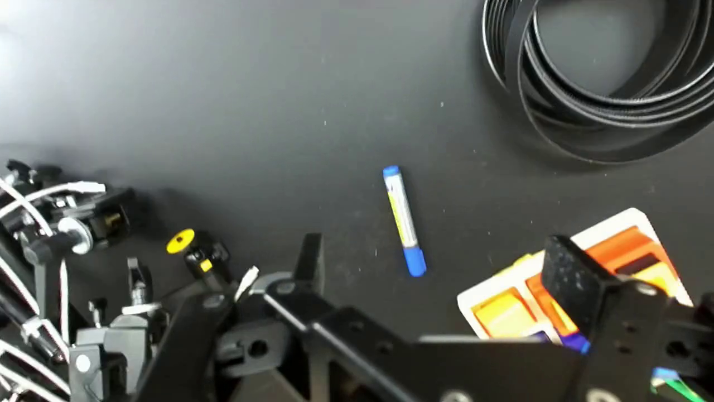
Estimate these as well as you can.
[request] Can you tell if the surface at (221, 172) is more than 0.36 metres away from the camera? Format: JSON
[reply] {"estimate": true}
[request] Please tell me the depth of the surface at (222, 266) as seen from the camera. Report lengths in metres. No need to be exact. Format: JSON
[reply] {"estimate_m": 0.49}
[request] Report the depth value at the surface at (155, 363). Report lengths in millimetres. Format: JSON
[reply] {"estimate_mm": 87}
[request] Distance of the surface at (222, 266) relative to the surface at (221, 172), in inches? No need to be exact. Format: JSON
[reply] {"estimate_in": 5}
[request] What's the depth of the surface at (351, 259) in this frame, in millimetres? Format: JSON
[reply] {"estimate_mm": 477}
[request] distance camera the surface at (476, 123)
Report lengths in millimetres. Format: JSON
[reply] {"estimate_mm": 414}
